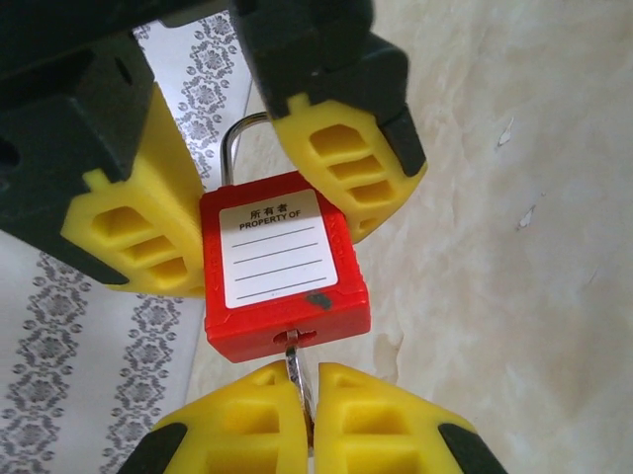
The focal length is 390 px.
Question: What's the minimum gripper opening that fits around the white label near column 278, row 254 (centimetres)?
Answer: roughly 2.7cm

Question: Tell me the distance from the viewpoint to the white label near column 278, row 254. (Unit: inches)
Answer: roughly 3.8in

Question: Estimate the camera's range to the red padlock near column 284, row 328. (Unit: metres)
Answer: roughly 0.090m

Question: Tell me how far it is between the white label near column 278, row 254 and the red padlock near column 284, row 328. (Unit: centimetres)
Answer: roughly 1.8cm

